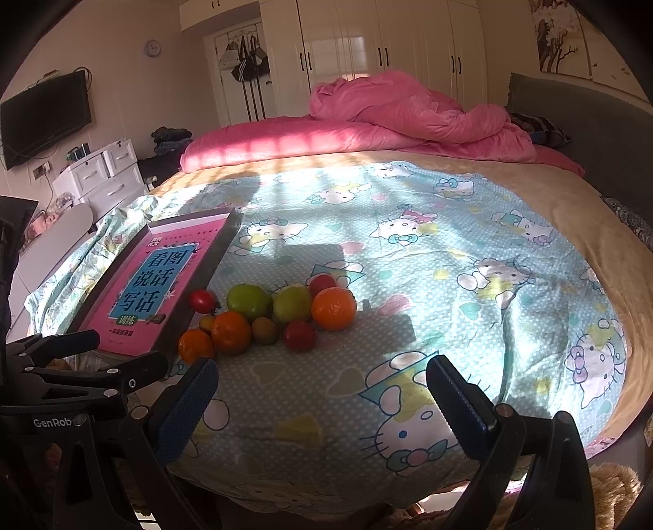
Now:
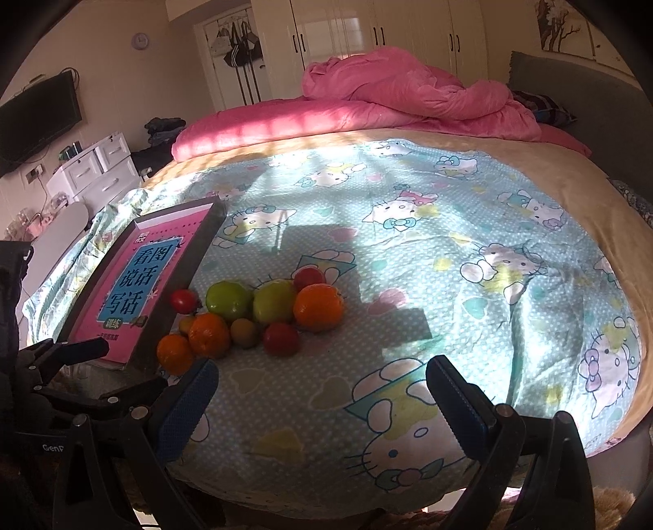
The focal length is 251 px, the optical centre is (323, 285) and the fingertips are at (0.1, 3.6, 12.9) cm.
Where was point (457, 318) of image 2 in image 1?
[454, 319]
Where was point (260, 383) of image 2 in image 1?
[281, 374]
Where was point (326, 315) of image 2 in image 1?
[341, 315]
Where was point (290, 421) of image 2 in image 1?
[309, 407]
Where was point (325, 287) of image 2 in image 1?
[341, 290]
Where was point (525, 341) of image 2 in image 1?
[515, 339]
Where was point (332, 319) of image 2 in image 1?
[345, 319]
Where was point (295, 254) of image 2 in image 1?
[309, 264]
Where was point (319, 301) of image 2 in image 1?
[336, 302]
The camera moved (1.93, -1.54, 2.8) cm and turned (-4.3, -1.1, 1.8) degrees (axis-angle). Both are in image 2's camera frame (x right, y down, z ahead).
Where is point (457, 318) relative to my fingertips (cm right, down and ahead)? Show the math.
Match in image 1: (454, 319)
Lens distortion: large, but it mostly cancels out here
Corrected for the turn = (454, 319) rotated by (4.3, 1.1, -1.8) degrees = (460, 296)
Parallax in y = 296 - 318 = -22 px
Pixels from centre = 296 - 285 = 11 px
Depth = (focal length · move down - pixels from centre · move ahead) / parallax = (251 · (-1.54) - 11 · 2.8) / (-22) = (-386.54 - 30.8) / (-22) = -417.34 / (-22) = 19.0 cm
Right of the camera ≈ 11.3 cm
Down from the camera ≈ 2.8 cm
From the fingertips = (right, down, depth) - fingertips = (11.3, 2.8, 19.0) - (0.1, 3.6, 12.9) = (11.2, -0.8, 6.1) cm
If I closed now, would that point be between the fingertips? no
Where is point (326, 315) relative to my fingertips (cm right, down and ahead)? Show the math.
Match in image 1: (341, 315)
Lens distortion: small
Corrected for the turn = (341, 315) rotated by (4.3, 1.1, -1.8) degrees = (346, 295)
Parallax in x = 346 - 326 = 20 px
Pixels from centre = 346 - 323 = 23 px
Depth = (focal length · move right - pixels from centre · move ahead) / parallax = (251 · 1.93 - 23 · 2.8) / 20 = (484.43 - 64.4) / 20 = 420.03 / 20 = 21.0 cm
Right of the camera = (x - centre x) · depth / focal length = (326 - 323) · 21.0 / 251 = 0.3 cm
Down from the camera = (y - centre y) · depth / focal length = (315 - 285) · 21.0 / 251 = 2.5 cm
From the fingertips = (right, down, depth) - fingertips = (0.3, 2.5, 21.0) - (0.1, 3.6, 12.9) = (0.2, -1.1, 8.1) cm
If I closed now, would that point be between the fingertips? no
